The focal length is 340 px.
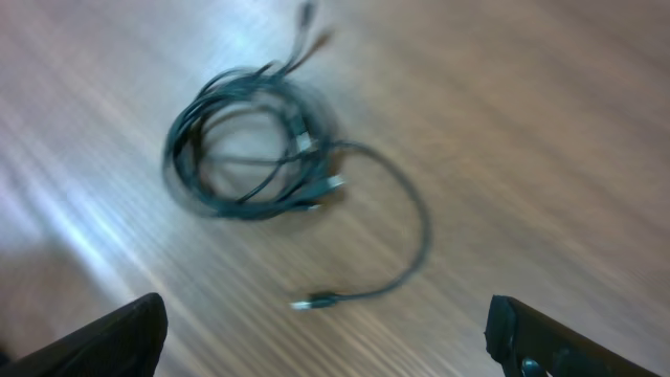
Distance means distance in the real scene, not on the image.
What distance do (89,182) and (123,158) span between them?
37mm

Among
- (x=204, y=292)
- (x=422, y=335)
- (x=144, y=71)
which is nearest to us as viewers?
(x=422, y=335)

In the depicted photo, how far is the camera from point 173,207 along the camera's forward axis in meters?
0.284

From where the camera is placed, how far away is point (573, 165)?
0.257 m

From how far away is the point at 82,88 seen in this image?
0.306 m

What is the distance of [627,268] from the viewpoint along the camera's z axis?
24.5 centimetres

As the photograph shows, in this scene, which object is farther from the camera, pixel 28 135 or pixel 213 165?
pixel 28 135

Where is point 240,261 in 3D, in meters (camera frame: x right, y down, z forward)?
(-0.074, 0.059, 0.273)

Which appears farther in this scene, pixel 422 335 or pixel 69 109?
pixel 69 109

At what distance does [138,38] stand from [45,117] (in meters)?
0.112

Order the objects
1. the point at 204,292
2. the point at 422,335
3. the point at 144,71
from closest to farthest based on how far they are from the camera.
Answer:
the point at 422,335 → the point at 204,292 → the point at 144,71

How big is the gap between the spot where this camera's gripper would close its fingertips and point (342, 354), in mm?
187

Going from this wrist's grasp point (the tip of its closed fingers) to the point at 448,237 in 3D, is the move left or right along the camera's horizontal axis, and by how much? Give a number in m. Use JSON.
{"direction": "right", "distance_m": 0.090}

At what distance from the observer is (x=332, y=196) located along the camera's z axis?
272mm

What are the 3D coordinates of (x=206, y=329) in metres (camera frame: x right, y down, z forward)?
(-0.100, 0.113, 0.270)

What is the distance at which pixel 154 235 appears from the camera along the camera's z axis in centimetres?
28.3

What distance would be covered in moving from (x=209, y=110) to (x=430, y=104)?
18.5 cm

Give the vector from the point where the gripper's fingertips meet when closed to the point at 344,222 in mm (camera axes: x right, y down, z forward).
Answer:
(11, -7, 174)

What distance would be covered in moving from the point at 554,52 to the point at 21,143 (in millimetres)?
466

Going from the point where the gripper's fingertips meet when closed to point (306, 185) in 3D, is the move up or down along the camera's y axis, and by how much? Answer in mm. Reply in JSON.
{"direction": "up", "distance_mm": 36}

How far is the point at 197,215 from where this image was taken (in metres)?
0.281

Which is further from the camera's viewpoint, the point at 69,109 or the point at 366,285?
the point at 69,109

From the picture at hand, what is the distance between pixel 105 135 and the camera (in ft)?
0.979

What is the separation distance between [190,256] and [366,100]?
0.635 ft

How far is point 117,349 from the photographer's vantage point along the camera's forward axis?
0.239ft

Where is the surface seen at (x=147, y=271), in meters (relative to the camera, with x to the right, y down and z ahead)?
(-0.153, 0.070, 0.280)

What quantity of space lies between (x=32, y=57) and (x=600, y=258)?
513 millimetres
